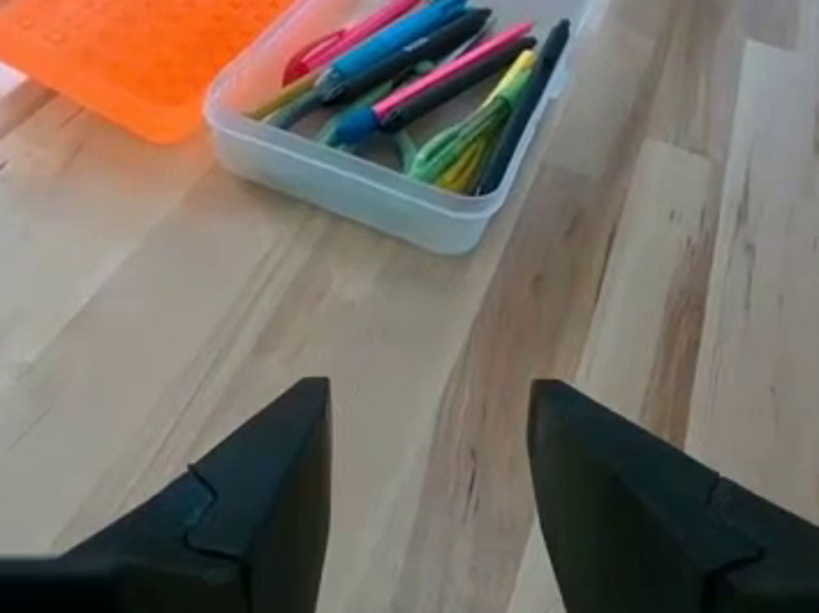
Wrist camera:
Teleop check — nudging the hand 0.1 metres forward, would it still be short of the box at column 403, row 98? Answer: Yep
Tool frame: the box at column 403, row 98's up/down offset from the tool axis? Answer: Up: 0.019 metres
